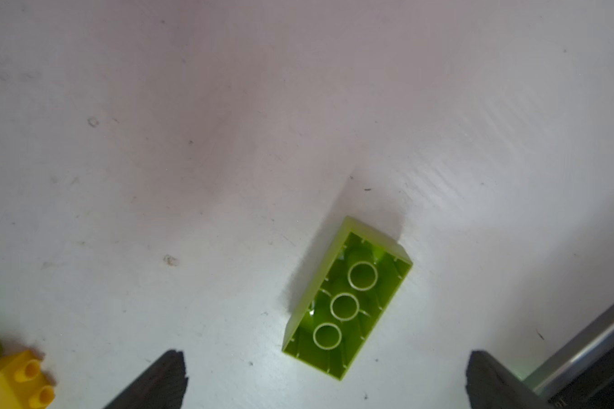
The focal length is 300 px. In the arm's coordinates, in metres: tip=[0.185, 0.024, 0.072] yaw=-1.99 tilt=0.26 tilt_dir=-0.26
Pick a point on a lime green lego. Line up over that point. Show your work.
Lime green lego: pixel (365, 264)
Where the gripper would land: (323, 288)
Error right in the image ≈ 0.018 m
Error up in the image ≈ 0.010 m
Image right, in the arm's axes = (cos(yaw), sin(yaw)) = (cos(-1.99), sin(-1.99)) = (-0.407, -0.913)
Image up, in the arm's axes = (-sin(yaw), cos(yaw)) = (0.913, -0.407)
Move = error right × image right + error up × image up = 0.018 × (-0.407, -0.913) + 0.010 × (0.913, -0.407) = (0.002, -0.021) m
New position = tip + move = (0.185, 0.024) + (0.002, -0.021) = (0.187, 0.003) m
Length of the move = √(0.002² + (-0.021)²) = 0.021 m
Lined up to begin with (within 0.02 m)? 0.021 ≥ 0.02, so no
